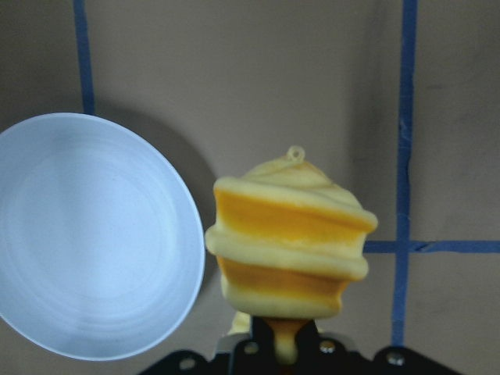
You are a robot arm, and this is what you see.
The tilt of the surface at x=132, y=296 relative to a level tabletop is 1 degree.
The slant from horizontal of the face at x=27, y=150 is 48 degrees.
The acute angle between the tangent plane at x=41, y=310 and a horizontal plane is 42 degrees.
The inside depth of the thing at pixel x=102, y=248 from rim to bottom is 2.6 cm.
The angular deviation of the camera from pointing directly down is 12 degrees.
